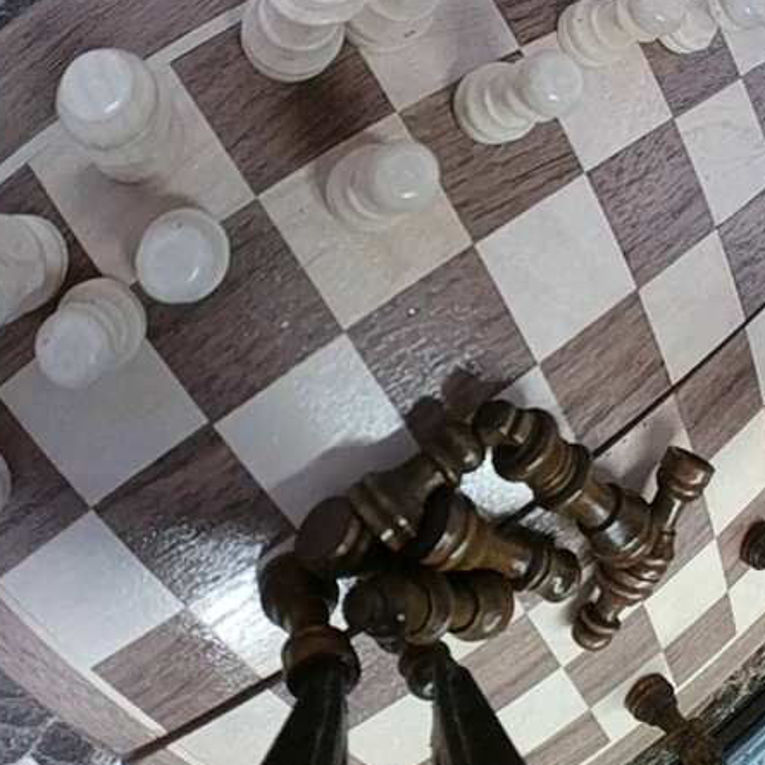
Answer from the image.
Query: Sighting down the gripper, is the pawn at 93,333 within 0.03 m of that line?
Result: no
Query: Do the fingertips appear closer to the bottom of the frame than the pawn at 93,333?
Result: Yes.
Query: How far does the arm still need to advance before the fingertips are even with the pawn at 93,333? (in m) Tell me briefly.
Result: Looking down the gripper's axis, the fingertips are behind the pawn at 93,333 by 0.008 m.
